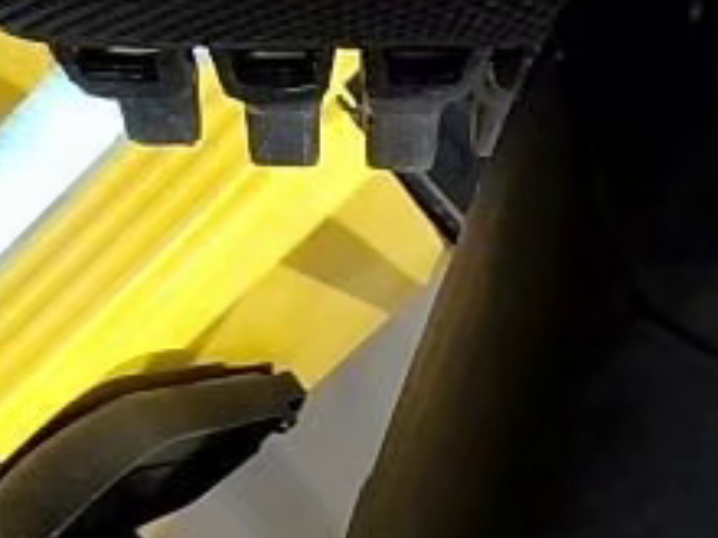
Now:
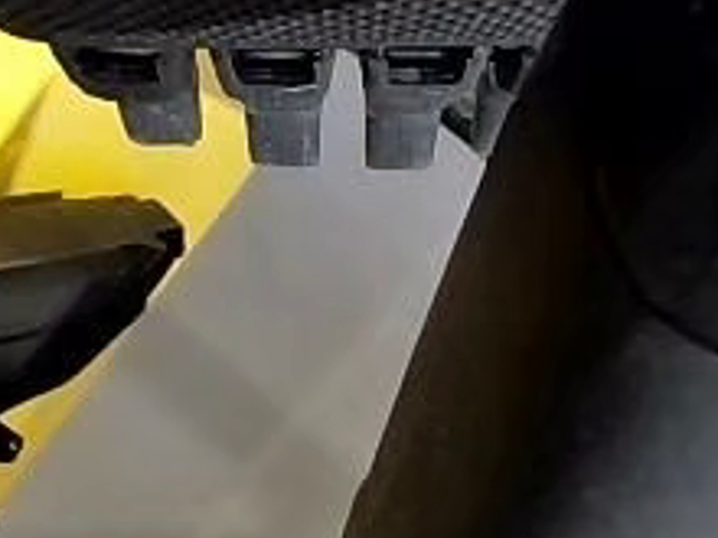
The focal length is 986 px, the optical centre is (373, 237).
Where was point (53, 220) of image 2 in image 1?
[223, 397]
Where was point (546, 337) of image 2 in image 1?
on the gripper
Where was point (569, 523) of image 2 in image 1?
on the gripper
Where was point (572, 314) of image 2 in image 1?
on the gripper
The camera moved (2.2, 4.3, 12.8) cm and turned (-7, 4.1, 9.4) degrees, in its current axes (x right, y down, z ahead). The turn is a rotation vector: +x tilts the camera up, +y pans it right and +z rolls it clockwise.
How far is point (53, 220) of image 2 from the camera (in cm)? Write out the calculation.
In image 1: (223, 397)
Lens distortion: small
Without the rotation = (223, 397) rotated by (7, -4.1, -9.4) degrees = (171, 305)
Disparity in x = 171 - 53 = 118 px
Pixels from centre = 171 - 373 = -202 px
Depth = (focal length * move right - pixels from centre * move ahead) / disparity = (986 * 2.2 - (-202) * 12.8) / 118 = (2169.2 - (-2585.6)) / 118 = 4754.8 / 118 = 40.3 cm
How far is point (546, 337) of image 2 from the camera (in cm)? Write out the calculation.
In image 1: it moves with the camera, so can't triangulate
Depth by eye ~ 6.2 cm
